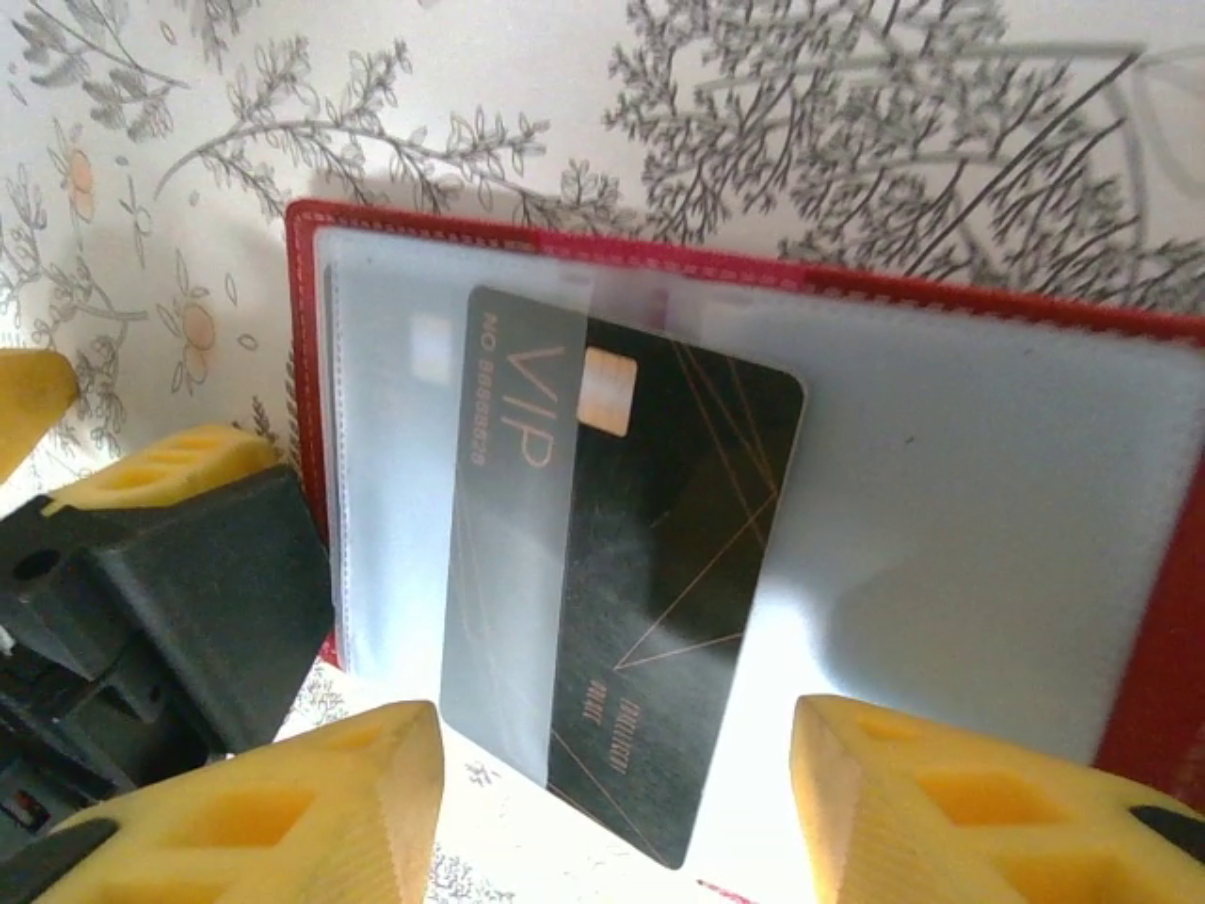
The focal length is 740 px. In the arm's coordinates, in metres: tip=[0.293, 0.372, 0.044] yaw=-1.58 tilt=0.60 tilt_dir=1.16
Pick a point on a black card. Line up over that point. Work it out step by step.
Black card: at (659, 565)
Going straight down, the gripper lands at: (690, 660)
Error right in the picture ≈ -0.005 m
Error up in the picture ≈ 0.014 m
Picture right, in the arm's axes = (cos(yaw), sin(yaw)) = (cos(-1.58), sin(-1.58)) = (-0.009, -1.000)
Picture up, in the arm's axes = (-sin(yaw), cos(yaw)) = (1.000, -0.009)
Move = error right × picture right + error up × picture up = -0.005 × (-0.009, -1.000) + 0.014 × (1.000, -0.009) = (0.014, 0.005) m
Target = tip + move = (0.293, 0.372) + (0.014, 0.005) = (0.307, 0.377) m
Length of the move = √(0.014² + 0.005²) = 0.015 m
Lined up to begin with (within 0.02 m)? 0.015 < 0.02, so yes
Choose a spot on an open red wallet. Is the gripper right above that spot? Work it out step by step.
Open red wallet: at (848, 283)
Going straight down, the gripper lands at: (690, 660)
Error right in the picture ≈ 0.019 m
Error up in the picture ≈ 0.055 m
Picture right, in the arm's axes = (cos(yaw), sin(yaw)) = (cos(-1.58), sin(-1.58)) = (-0.009, -1.000)
Picture up, in the arm's axes = (-sin(yaw), cos(yaw)) = (1.000, -0.009)
Move = error right × picture right + error up × picture up = 0.019 × (-0.009, -1.000) + 0.055 × (1.000, -0.009) = (0.055, -0.019) m
Target = tip + move = (0.293, 0.372) + (0.055, -0.019) = (0.348, 0.353) m
Length of the move = √(0.055² + (-0.019)²) = 0.058 m
Lined up (within 0.02 m)? 0.058 ≥ 0.02, so no
